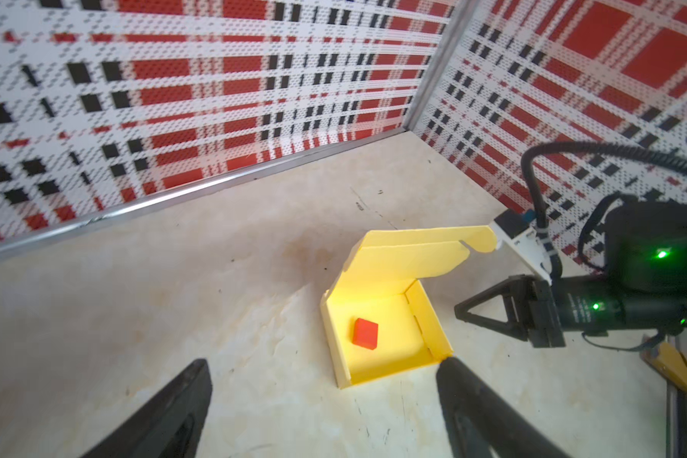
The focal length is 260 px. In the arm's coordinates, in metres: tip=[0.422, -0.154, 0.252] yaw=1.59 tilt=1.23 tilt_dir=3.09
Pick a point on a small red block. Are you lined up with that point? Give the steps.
Small red block: pixel (364, 328)
Where the gripper would land if lowered straight down: (276, 446)
Gap right in the picture ≈ 0.104 m
Gap up in the picture ≈ 0.119 m
Picture right, in the arm's axes = (cos(yaw), sin(yaw)) = (cos(1.59), sin(1.59)) = (-0.019, 1.000)
Picture up, in the arm's axes = (-sin(yaw), cos(yaw)) = (-1.000, -0.019)
Move = gap right × picture right + gap up × picture up = 0.104 × (-0.019, 1.000) + 0.119 × (-1.000, -0.019) = (-0.121, 0.102) m
Goal = tip + move = (0.422, -0.154) + (-0.121, 0.102) = (0.301, -0.052) m
Length of the move = √((-0.121)² + 0.102²) = 0.158 m
Lined up (within 0.02 m)? 0.158 ≥ 0.02, so no
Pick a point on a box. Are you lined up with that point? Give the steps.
Box: pixel (377, 292)
Where the gripper would land if lowered straight down: (276, 446)
Gap right in the picture ≈ 0.124 m
Gap up in the picture ≈ 0.166 m
Picture right, in the arm's axes = (cos(yaw), sin(yaw)) = (cos(1.59), sin(1.59)) = (-0.019, 1.000)
Picture up, in the arm's axes = (-sin(yaw), cos(yaw)) = (-1.000, -0.019)
Move = gap right × picture right + gap up × picture up = 0.124 × (-0.019, 1.000) + 0.166 × (-1.000, -0.019) = (-0.168, 0.121) m
Goal = tip + move = (0.422, -0.154) + (-0.168, 0.121) = (0.254, -0.033) m
Length of the move = √((-0.168)² + 0.121²) = 0.207 m
Lined up (within 0.02 m)? 0.207 ≥ 0.02, so no
